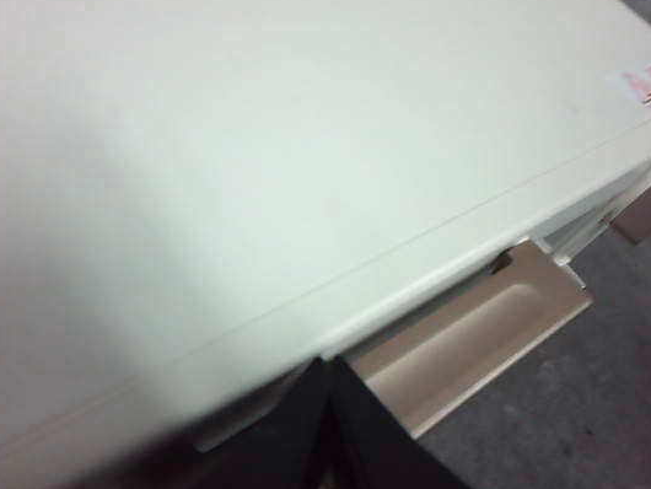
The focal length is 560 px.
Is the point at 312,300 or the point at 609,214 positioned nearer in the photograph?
the point at 312,300

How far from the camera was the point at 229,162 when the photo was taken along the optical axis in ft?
0.474

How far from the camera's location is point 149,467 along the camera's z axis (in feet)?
0.374

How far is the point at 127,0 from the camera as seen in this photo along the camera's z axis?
0.564 ft

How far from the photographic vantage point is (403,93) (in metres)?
0.174

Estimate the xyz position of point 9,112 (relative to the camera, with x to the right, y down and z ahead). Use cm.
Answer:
(-8.0, -3.3, 14.1)

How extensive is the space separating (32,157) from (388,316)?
9.4 centimetres

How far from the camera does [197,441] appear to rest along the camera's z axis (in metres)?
0.121

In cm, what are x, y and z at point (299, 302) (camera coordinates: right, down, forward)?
(-0.6, 1.3, 12.6)

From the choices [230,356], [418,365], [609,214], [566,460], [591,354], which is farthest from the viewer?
[591,354]

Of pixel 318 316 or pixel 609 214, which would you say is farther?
pixel 609 214

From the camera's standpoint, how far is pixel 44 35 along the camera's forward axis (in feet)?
0.518

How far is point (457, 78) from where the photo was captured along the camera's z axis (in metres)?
0.186

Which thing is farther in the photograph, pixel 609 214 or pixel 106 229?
pixel 609 214

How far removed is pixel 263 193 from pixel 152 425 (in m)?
0.060

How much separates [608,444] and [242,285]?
336mm

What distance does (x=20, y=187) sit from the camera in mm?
130

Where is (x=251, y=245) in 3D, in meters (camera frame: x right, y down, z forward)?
(-0.018, 0.000, 0.132)

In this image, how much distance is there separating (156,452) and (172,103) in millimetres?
90

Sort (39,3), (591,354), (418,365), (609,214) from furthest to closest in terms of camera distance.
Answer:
(591,354)
(609,214)
(39,3)
(418,365)

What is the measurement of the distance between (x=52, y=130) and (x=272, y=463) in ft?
0.344

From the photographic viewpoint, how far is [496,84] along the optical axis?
0.620 ft
